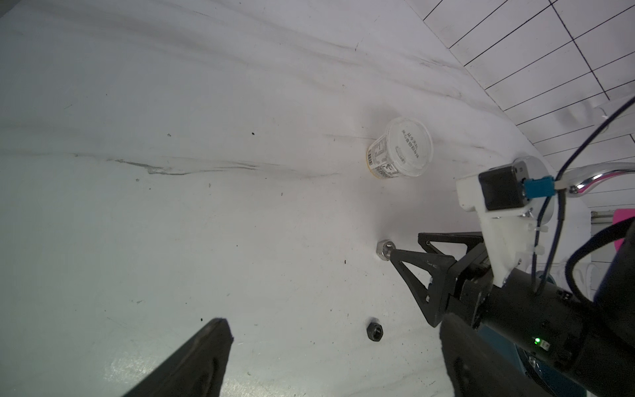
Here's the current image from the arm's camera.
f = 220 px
gripper lateral delta to the silver nut located at (384, 245): right by 3.0 in
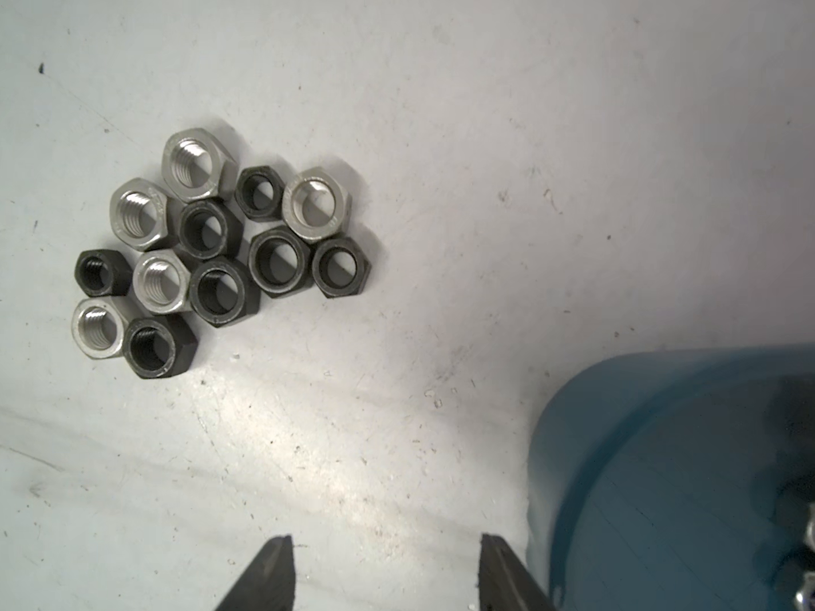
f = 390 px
gripper lateral delta to the black nut located at (161, 342): left by 3.9 in
